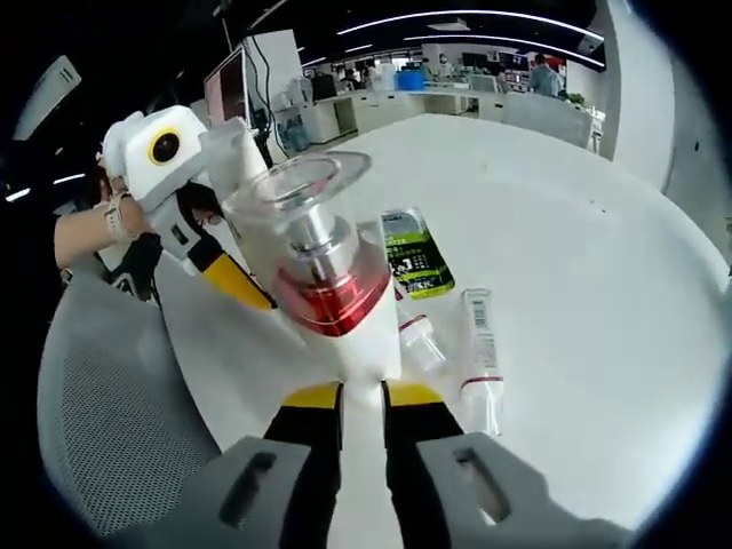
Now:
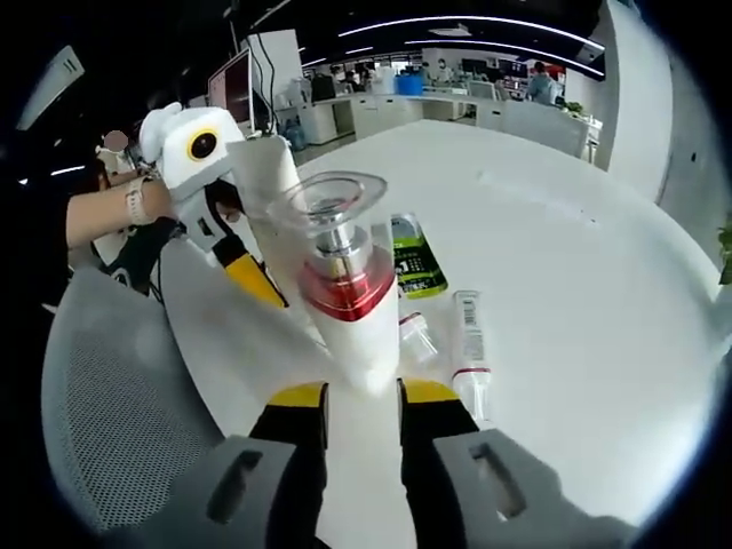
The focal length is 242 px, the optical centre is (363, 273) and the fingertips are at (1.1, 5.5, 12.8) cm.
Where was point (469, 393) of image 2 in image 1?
[479, 403]
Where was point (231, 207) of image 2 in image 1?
[208, 211]
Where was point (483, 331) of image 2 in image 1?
[495, 334]
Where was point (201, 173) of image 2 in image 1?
[169, 178]
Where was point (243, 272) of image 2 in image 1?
[222, 277]
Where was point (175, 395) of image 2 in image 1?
[172, 403]
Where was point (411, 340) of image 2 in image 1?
[415, 345]
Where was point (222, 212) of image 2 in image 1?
[199, 217]
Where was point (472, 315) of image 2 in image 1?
[483, 316]
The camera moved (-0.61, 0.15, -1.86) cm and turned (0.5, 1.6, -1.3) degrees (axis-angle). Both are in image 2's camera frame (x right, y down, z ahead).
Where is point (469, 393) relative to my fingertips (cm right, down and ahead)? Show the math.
In image 1: (479, 403)
Lens distortion: too large to triangulate
Estimated depth ≈ 14.7 cm
Right of the camera ≈ 7.7 cm
Down from the camera ≈ 8.7 cm
Offset = (right, down, depth) - fingertips = (7.7, 8.7, 14.7) - (1.1, 5.5, 12.8) = (6.6, 3.2, 1.9) cm
Is that point where the fingertips would close? no
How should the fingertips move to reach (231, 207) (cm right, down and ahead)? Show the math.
In image 1: (208, 211)
Lens distortion: too large to triangulate
Estimated depth ≈ 19.8 cm
Right of the camera ≈ -12.5 cm
Down from the camera ≈ -6.2 cm
Offset = (right, down, depth) - fingertips = (-12.5, -6.2, 19.8) - (1.1, 5.5, 12.8) = (-13.6, -11.7, 7.0) cm
Is that point where the fingertips would close? no
